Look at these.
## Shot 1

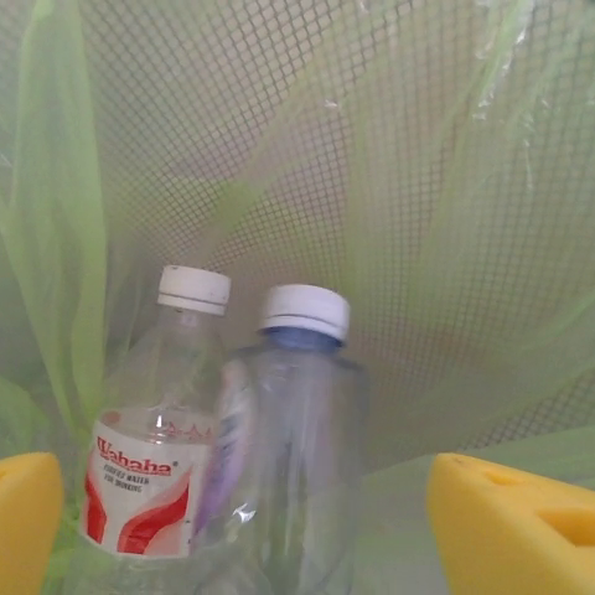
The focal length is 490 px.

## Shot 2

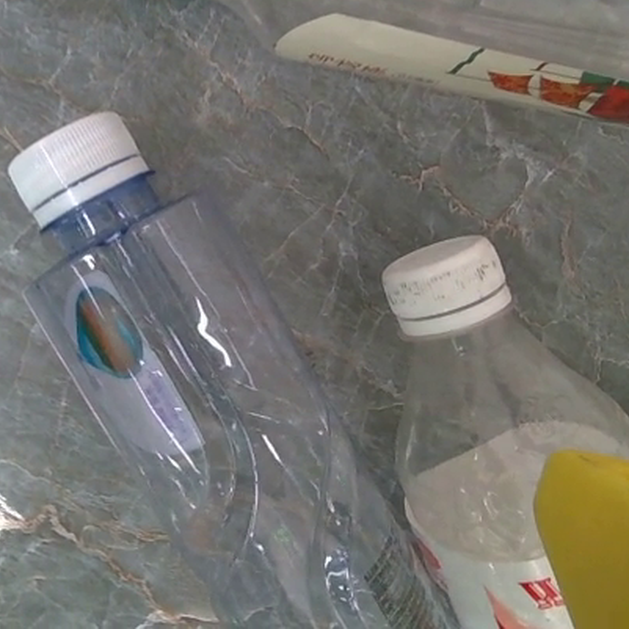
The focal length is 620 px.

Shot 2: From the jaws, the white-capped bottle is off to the right as seen in the photo.
